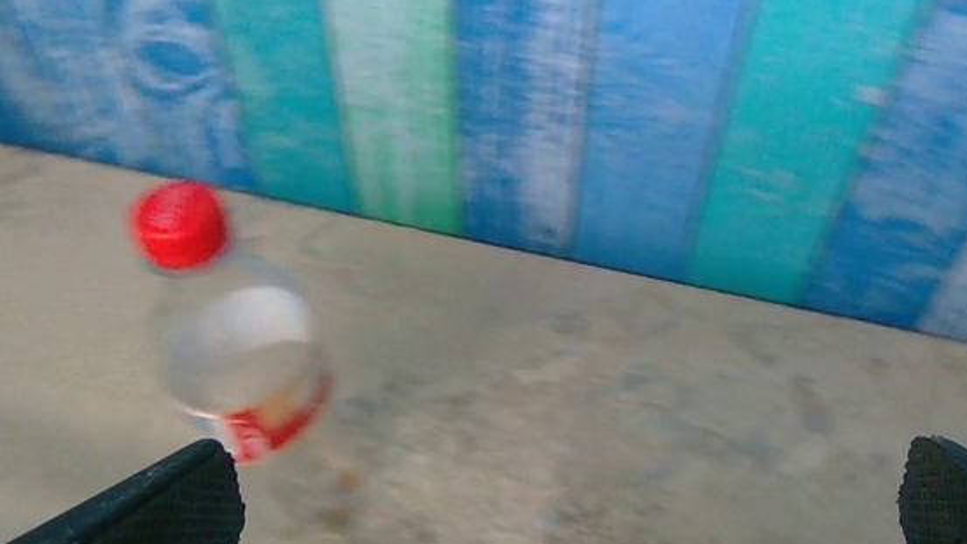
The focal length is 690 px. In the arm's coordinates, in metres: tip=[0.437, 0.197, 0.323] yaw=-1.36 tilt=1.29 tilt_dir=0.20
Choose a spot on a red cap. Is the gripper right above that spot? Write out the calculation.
Red cap: at (180, 230)
Going straight down, the gripper lands: below the picture
Gap right in the picture ≈ -0.126 m
Gap up in the picture ≈ 0.117 m
Picture right, in the arm's axes = (cos(yaw), sin(yaw)) = (cos(-1.36), sin(-1.36)) = (0.209, -0.978)
Picture up, in the arm's axes = (-sin(yaw), cos(yaw)) = (0.978, 0.209)
Move = gap right × picture right + gap up × picture up = -0.126 × (0.209, -0.978) + 0.117 × (0.978, 0.209) = (0.088, 0.148) m
Goal = tip + move = (0.437, 0.197) + (0.088, 0.148) = (0.525, 0.345) m
Distance to move = √(0.088² + 0.148²) = 0.172 m
Lined up (within 0.02 m)? 0.172 ≥ 0.02, so no
